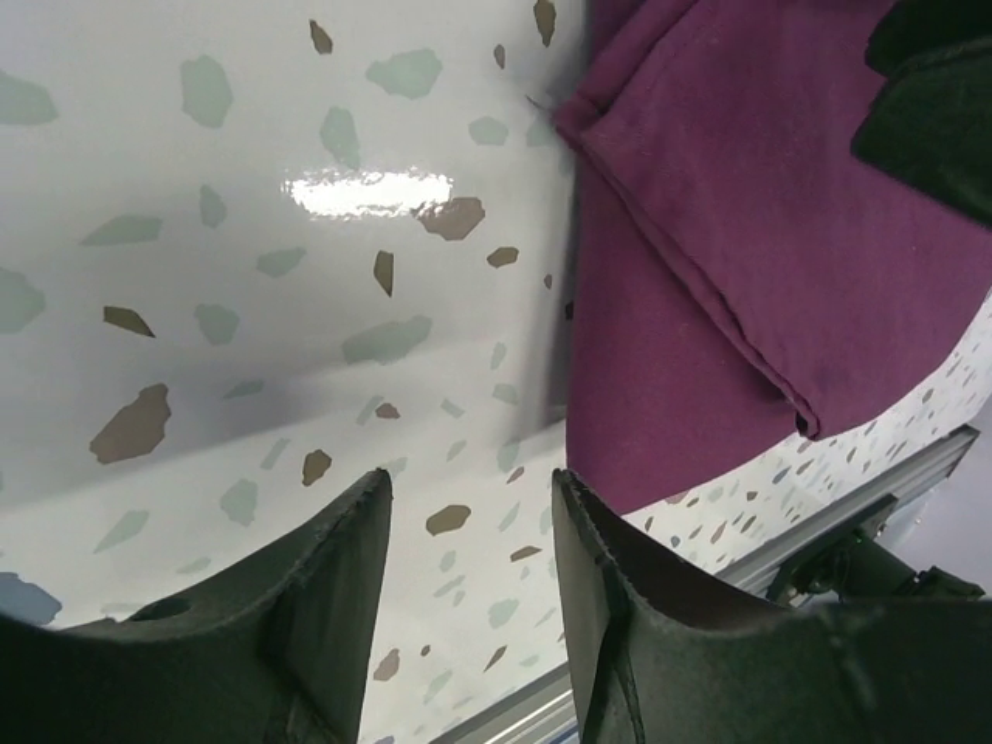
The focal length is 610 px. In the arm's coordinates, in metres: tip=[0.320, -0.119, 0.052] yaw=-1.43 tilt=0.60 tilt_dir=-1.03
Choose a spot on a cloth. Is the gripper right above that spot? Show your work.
Cloth: at (769, 290)
Where the gripper would land: (402, 392)
Error right in the image ≈ 0.113 m
Error up in the image ≈ 0.018 m
Image right, in the arm's axes = (cos(yaw), sin(yaw)) = (cos(-1.43), sin(-1.43)) = (0.140, -0.990)
Image up, in the arm's axes = (-sin(yaw), cos(yaw)) = (0.990, 0.140)
Move = error right * image right + error up * image up = 0.113 * (0.140, -0.990) + 0.018 * (0.990, 0.140) = (0.034, -0.109) m
Target = tip + move = (0.320, -0.119) + (0.034, -0.109) = (0.354, -0.228) m
Distance to move = sqrt(0.034^2 + (-0.109)^2) = 0.114 m
Lined up (within 0.02 m)? 0.114 >= 0.02, so no
